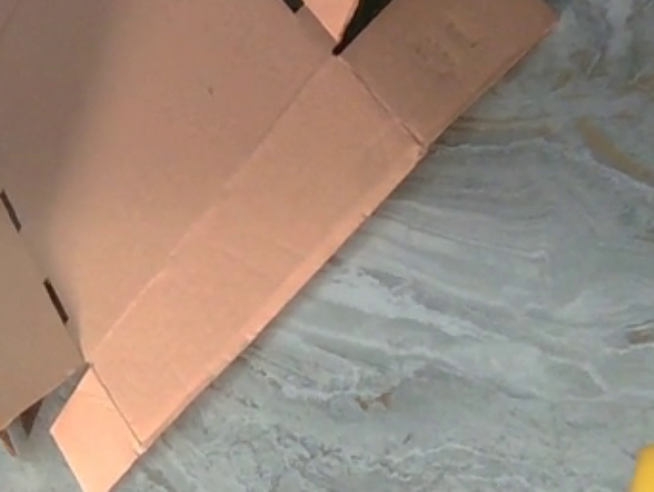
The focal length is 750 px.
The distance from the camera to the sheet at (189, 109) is 22.9 cm.
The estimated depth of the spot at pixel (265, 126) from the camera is 21.3 cm.
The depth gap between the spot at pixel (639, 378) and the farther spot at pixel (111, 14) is 8.4 cm.
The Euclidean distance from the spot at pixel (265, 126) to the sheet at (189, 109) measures 3.1 cm.
